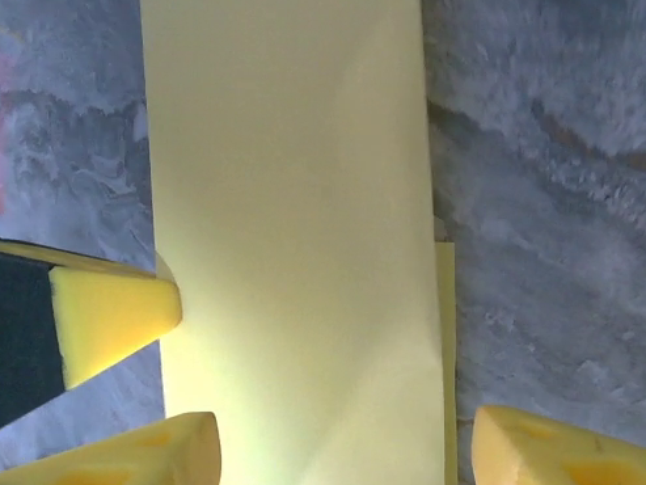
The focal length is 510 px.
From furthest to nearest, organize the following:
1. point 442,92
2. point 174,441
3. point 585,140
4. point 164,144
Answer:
point 164,144, point 442,92, point 585,140, point 174,441

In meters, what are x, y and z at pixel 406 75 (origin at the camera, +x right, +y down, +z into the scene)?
(0.021, -0.042, 0.128)

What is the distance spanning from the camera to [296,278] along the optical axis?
150 mm

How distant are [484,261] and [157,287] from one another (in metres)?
0.103

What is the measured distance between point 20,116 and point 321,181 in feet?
1.109

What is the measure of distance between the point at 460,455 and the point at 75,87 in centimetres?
28.7

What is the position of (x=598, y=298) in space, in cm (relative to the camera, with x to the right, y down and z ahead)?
(5.7, 1.2, 10.4)

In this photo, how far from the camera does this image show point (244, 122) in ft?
0.515

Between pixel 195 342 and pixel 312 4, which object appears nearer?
pixel 312 4

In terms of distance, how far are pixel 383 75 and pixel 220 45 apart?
0.194 ft

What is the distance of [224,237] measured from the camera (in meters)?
0.164

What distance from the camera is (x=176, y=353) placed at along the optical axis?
0.179 metres

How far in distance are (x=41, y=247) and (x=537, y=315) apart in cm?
16.9

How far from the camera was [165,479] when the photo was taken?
0.070 m

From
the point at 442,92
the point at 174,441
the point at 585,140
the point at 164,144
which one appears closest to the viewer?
the point at 174,441

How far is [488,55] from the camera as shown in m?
0.116

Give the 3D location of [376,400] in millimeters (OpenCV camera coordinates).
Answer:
(15, 43, 138)

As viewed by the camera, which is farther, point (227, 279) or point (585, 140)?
point (227, 279)

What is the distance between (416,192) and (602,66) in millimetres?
49

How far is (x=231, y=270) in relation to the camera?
0.163m

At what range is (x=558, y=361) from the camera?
0.363 ft

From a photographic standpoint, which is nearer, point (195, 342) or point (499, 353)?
point (499, 353)

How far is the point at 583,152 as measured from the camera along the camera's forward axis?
103 mm
